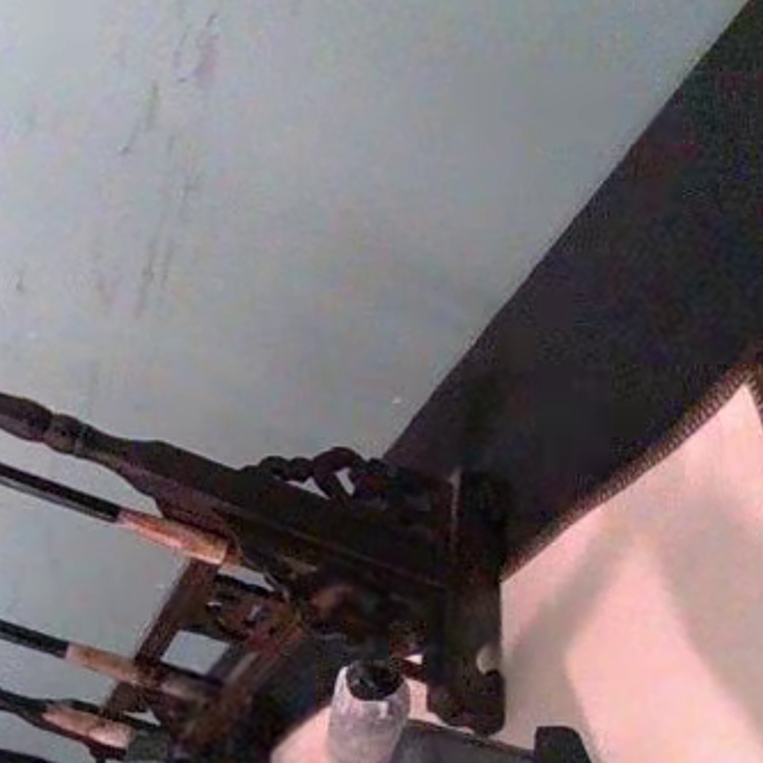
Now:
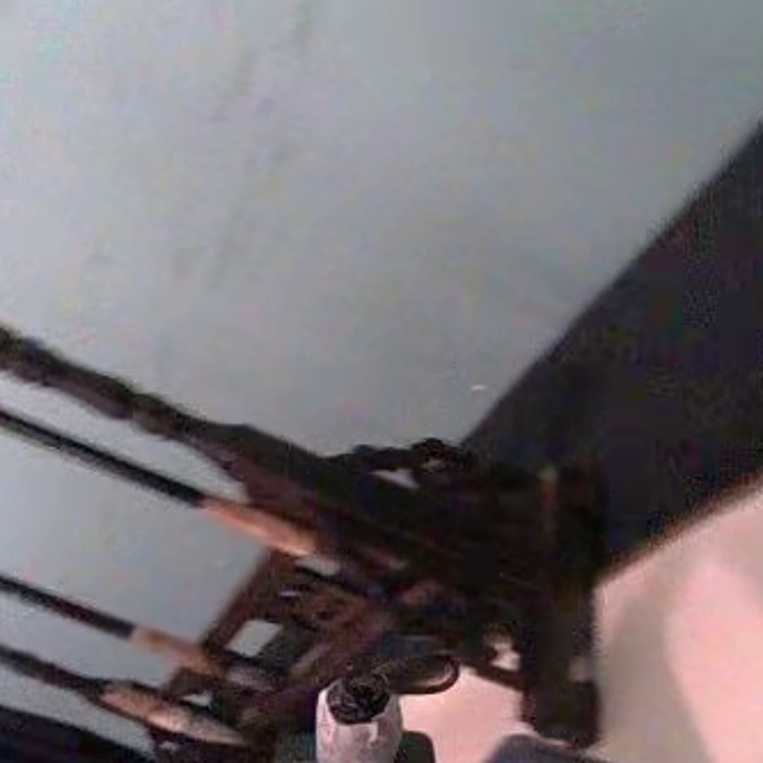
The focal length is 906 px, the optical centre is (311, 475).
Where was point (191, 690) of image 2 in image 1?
[130, 706]
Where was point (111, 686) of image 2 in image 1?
[51, 706]
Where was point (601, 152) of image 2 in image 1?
[492, 174]
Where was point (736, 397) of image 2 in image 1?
[616, 399]
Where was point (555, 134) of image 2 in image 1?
[449, 158]
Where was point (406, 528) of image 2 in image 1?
[316, 534]
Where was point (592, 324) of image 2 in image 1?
[496, 335]
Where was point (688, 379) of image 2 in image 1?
[576, 384]
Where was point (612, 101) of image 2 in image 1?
[499, 127]
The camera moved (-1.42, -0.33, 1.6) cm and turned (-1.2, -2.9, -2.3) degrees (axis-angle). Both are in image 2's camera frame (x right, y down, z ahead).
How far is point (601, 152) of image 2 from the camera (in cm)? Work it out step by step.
Same point in image 1: (492, 174)
Lens distortion: small
Corrected for the turn = (492, 174) rotated by (1.2, 2.9, 2.3) degrees = (554, 158)
Parallax in x = 554 − 601 = -47 px
Pixels from centre = 554 − 311 = 243 px
Depth = (focal length × move right − pixels from centre × move ahead) / parallax = (906 × (-1.42) − 243 × 1.6) / (-47) = (-1286.52 − 388.8) / (-47) = -1675.32 / (-47) = 35.6 cm
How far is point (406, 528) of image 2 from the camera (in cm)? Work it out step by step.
Same point in image 1: (316, 534)
Lens distortion: small
Corrected for the turn = (316, 534) rotated by (1.2, 2.9, 2.3) degrees = (360, 516)
Parallax in x = 360 − 406 = -46 px
Pixels from centre = 360 − 311 = 49 px
Depth = (focal length × move right − pixels from centre × move ahead) / parallax = (906 × (-1.42) − 49 × 1.6) / (-46) = (-1286.52 − 78.4) / (-46) = -1364.92 / (-46) = 29.7 cm
